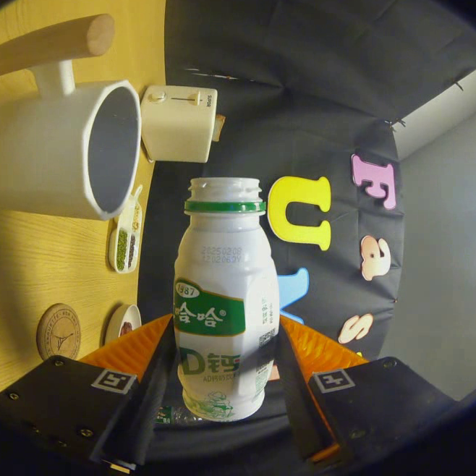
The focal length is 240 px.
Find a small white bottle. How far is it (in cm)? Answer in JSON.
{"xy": [226, 286], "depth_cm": 10.1}
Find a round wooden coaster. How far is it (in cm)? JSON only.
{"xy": [58, 325], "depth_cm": 20.3}
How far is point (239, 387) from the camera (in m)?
0.104
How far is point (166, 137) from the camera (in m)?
0.524
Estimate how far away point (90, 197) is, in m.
0.108
